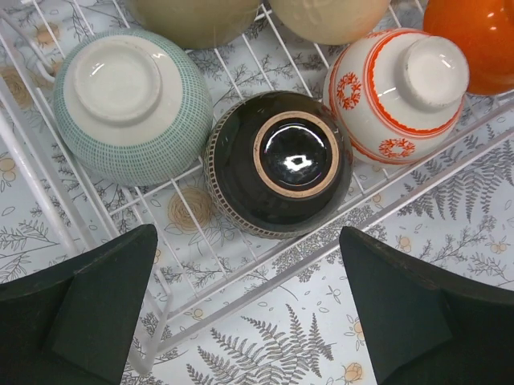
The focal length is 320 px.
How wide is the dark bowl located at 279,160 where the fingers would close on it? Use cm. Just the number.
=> 9.7
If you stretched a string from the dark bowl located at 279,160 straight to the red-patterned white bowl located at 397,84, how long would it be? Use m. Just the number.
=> 0.100
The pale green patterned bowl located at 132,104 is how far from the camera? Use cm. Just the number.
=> 18.2
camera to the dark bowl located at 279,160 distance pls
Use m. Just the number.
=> 0.185
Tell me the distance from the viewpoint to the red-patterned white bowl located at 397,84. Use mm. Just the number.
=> 209
